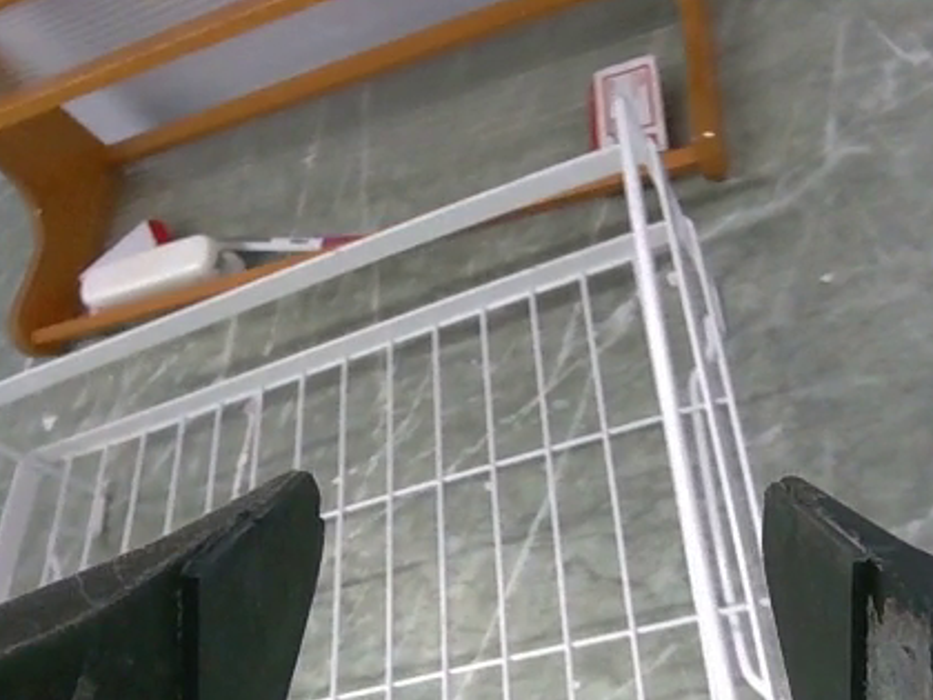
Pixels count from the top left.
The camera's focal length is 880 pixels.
Say whether the red-and-white box at (629, 76) is left of the gripper. True or false? false
Along the gripper's pointing direction, how far is the fingertip plane from the red-and-white box at (629, 76)? I need it in meters. Just the number. 0.36
